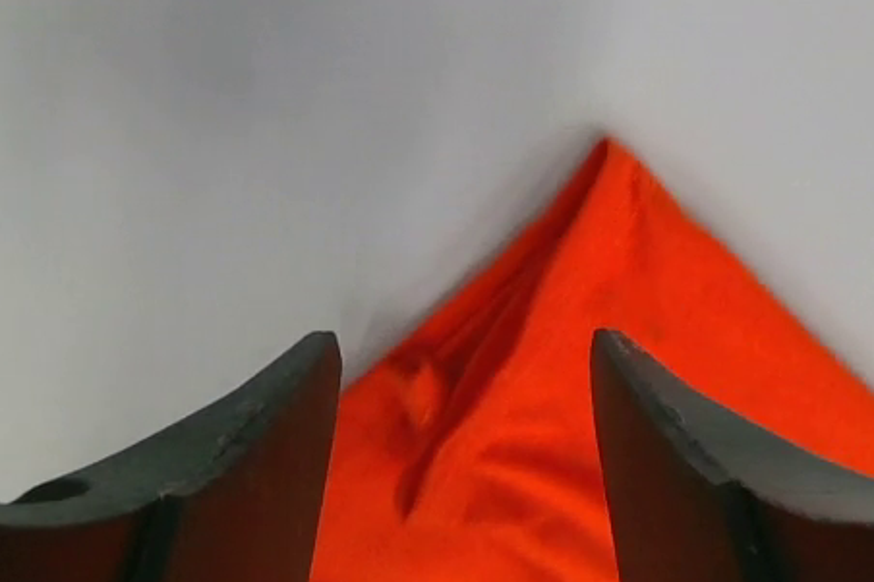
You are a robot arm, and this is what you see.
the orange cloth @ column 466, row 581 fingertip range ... 5 inches.
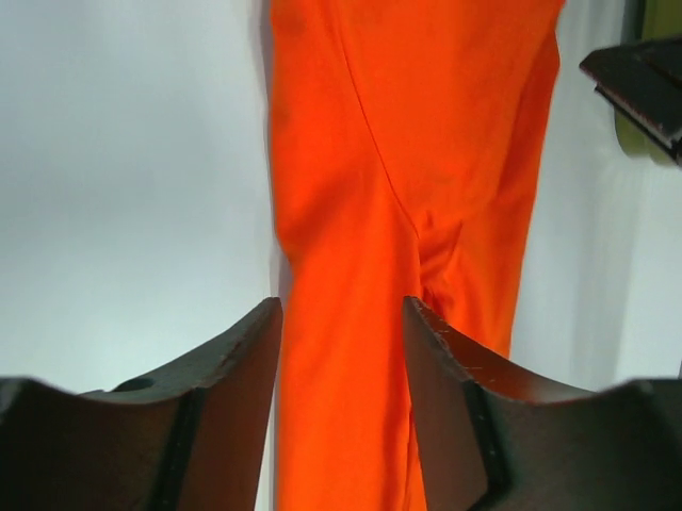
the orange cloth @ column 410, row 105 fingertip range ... 6 inches.
